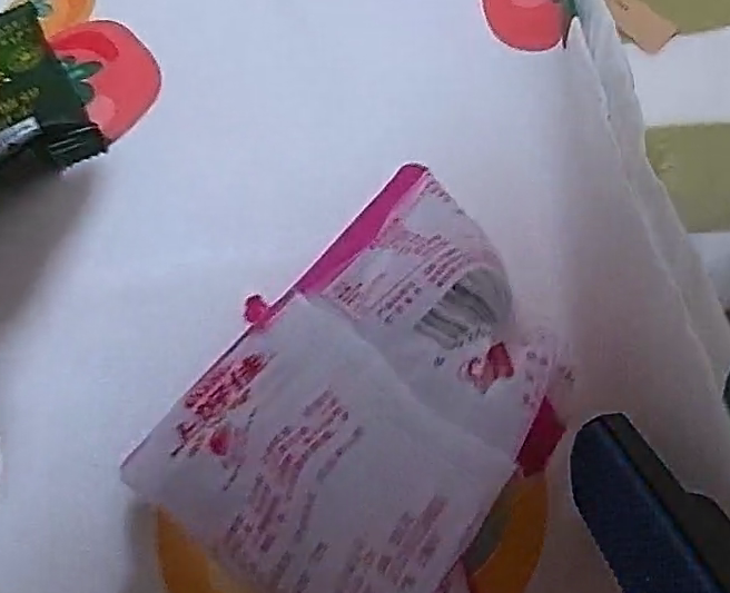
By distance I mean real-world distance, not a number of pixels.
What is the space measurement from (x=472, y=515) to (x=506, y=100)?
0.413 feet

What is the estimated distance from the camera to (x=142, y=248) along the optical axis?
17.4 centimetres

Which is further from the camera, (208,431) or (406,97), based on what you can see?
(406,97)

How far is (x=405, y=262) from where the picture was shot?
12.9 cm

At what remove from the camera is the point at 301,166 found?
18.2 centimetres

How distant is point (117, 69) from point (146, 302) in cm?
8.5

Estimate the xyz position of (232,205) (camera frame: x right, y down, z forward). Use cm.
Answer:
(-3.5, -2.4, 17.8)

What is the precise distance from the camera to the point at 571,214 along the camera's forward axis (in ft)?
0.52

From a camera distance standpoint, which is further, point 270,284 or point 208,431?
point 270,284

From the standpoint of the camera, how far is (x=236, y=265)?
171mm

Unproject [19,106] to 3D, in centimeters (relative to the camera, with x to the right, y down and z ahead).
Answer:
(-10.4, -5.7, 18.3)

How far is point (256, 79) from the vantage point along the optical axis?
0.643 ft

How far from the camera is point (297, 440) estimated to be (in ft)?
0.37

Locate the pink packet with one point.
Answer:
[367, 493]

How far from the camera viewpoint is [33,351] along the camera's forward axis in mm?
162

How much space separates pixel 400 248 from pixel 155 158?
0.09 meters

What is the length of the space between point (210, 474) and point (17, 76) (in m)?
0.15

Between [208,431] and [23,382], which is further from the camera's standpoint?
[23,382]
